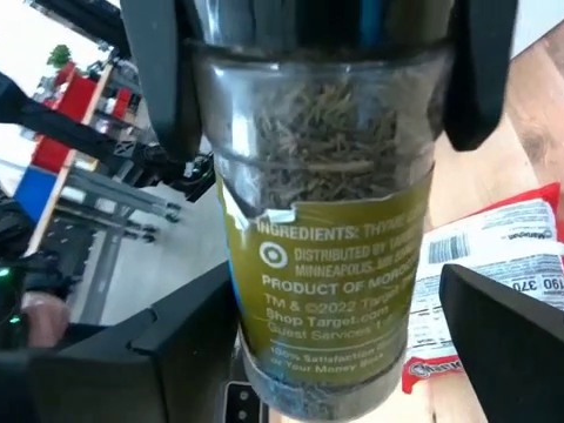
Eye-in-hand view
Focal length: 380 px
How far up or down in the gripper frame must the TCP shift to be aligned with the yellow-green label at (324, 266)? Give it in mm.
Answer: up 24 millimeters
